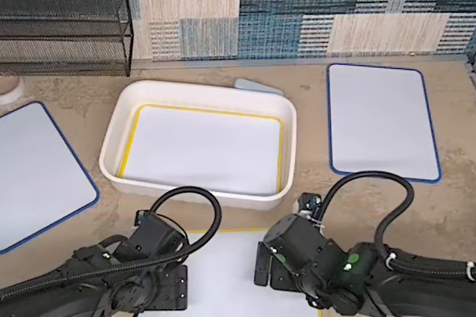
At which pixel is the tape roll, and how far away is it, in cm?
(1, 88), 118.6 cm
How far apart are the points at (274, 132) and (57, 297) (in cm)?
62.2
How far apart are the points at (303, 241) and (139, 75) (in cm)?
64.7
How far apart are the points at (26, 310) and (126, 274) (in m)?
0.153
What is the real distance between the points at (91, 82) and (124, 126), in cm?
16.9
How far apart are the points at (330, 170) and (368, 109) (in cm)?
18.4
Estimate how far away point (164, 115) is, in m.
1.125
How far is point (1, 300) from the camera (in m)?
0.499
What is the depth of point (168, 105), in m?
1.127
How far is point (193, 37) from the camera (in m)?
1.221
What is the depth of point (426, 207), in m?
0.997
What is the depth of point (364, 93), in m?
1.174
